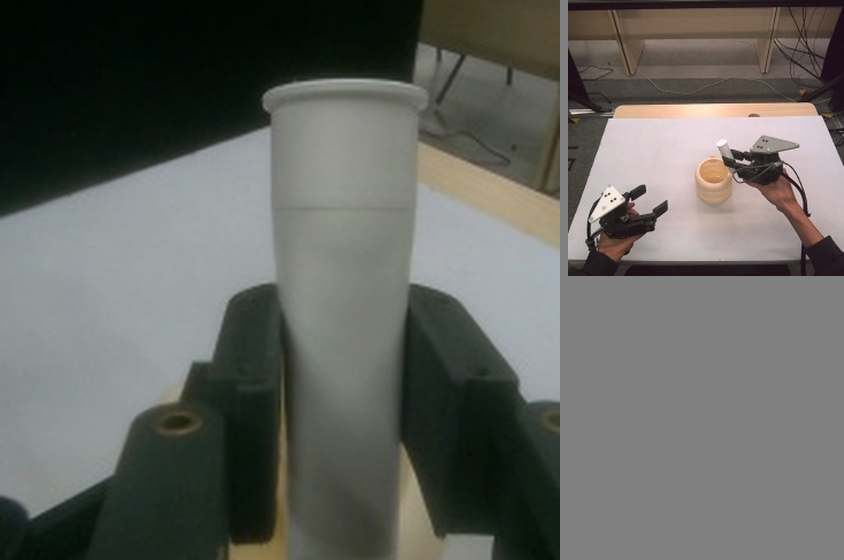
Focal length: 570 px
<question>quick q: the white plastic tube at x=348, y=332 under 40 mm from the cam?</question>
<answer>No</answer>
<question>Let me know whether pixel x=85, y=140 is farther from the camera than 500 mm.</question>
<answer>Yes</answer>
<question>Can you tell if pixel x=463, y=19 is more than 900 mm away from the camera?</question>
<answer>Yes</answer>
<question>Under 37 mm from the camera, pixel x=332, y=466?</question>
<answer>No</answer>
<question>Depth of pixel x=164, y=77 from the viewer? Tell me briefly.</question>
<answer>722 mm.</answer>
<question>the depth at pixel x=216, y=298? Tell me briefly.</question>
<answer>I'd say 391 mm.</answer>
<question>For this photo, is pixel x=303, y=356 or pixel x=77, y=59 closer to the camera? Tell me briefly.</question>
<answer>Pixel x=303, y=356 is in front.</answer>
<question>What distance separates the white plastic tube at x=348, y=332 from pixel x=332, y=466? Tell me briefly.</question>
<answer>My estimate is 22 mm.</answer>
